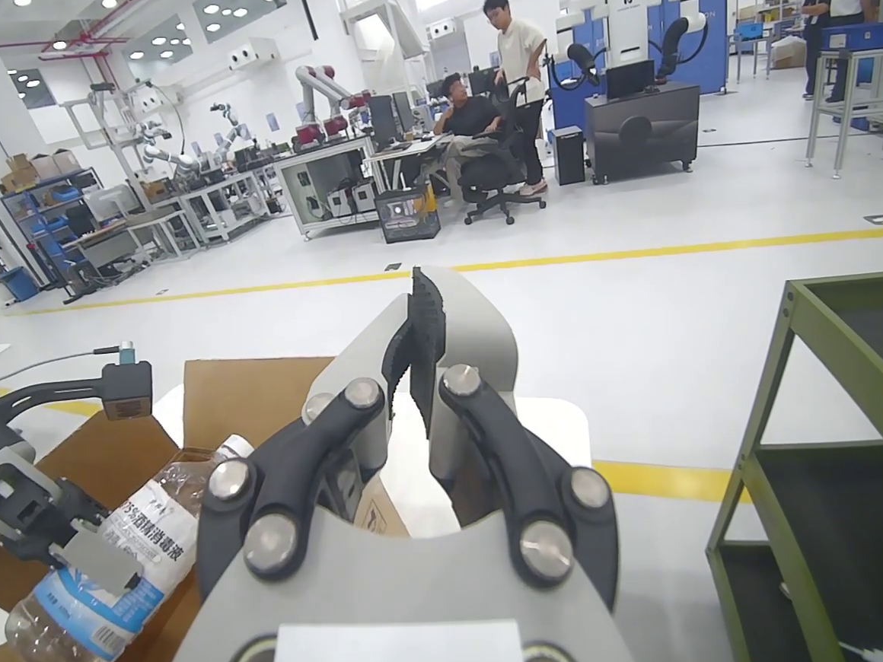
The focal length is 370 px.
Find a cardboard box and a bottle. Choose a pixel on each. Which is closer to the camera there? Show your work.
Cardboard box: at (246, 398), depth ≈ 45.1 cm
Bottle: at (70, 629), depth ≈ 19.4 cm
Compare the depths: 19.4 < 45.1
Closer: bottle
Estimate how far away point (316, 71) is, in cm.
366.6
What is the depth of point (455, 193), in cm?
367.6
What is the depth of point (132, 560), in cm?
22.3
